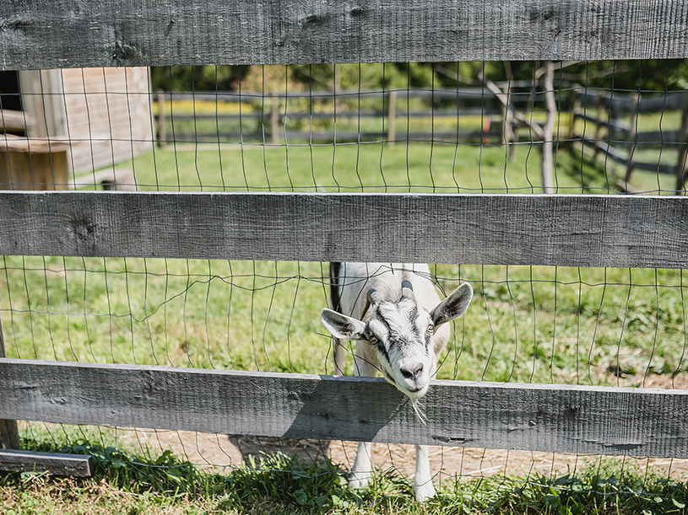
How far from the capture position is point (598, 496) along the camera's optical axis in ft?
9.23

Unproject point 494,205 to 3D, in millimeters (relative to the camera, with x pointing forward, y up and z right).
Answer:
(2351, 206, 591)

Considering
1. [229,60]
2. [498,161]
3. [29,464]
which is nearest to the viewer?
[229,60]

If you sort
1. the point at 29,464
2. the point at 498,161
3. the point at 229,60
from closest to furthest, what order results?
the point at 229,60, the point at 29,464, the point at 498,161

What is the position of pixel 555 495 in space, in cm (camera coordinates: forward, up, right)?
(278, -110, 98)

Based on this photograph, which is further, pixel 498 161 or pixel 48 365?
pixel 498 161

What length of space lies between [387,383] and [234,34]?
159cm

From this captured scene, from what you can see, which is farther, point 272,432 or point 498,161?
point 498,161

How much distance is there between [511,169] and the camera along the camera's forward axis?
1233 cm

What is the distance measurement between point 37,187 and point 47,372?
18.5ft

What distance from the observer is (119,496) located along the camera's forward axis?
2.92 m

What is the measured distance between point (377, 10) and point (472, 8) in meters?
0.36

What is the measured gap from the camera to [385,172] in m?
12.7

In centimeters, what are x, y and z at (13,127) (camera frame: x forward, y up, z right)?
(912, 200, -507)

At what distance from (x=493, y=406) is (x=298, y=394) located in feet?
2.78

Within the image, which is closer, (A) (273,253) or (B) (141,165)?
(A) (273,253)

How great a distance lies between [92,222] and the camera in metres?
2.60

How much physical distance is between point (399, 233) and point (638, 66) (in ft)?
52.5

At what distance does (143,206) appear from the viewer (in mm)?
2549

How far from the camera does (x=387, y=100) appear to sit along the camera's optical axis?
71.4 ft

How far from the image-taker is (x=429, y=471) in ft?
9.98

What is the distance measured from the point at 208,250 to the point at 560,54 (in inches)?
62.8

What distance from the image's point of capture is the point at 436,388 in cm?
258
